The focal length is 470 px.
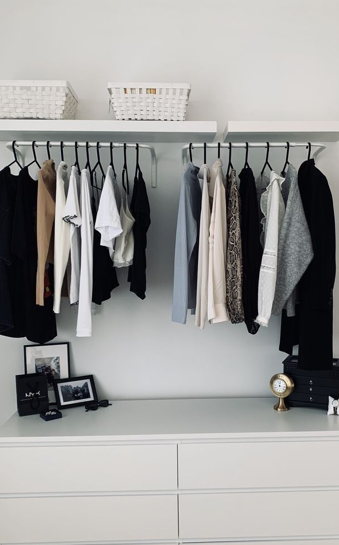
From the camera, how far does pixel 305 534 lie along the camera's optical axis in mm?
2031

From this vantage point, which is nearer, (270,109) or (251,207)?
(251,207)

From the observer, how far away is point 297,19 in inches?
97.5

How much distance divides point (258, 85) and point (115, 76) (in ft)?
2.46

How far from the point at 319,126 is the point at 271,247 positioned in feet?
2.01

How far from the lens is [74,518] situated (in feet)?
6.65

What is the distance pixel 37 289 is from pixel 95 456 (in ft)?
2.55

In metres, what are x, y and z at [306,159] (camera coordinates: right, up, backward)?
(0.73, 0.59, -2.49)

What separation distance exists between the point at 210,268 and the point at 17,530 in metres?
1.44

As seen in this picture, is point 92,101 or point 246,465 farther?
point 92,101

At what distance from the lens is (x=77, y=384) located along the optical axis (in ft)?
8.03

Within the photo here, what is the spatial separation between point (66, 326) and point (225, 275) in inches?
38.3

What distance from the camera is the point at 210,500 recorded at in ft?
6.67

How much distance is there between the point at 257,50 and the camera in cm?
248

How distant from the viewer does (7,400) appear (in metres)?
2.52

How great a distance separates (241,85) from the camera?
2486 mm

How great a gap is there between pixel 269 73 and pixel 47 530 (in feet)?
8.11

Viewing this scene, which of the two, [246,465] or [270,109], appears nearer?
[246,465]

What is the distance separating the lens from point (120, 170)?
2.47 m

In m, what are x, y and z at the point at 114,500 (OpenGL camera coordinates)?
(-0.25, -1.02, -2.03)

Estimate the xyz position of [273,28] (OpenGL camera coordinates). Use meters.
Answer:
(0.54, 1.27, -2.48)
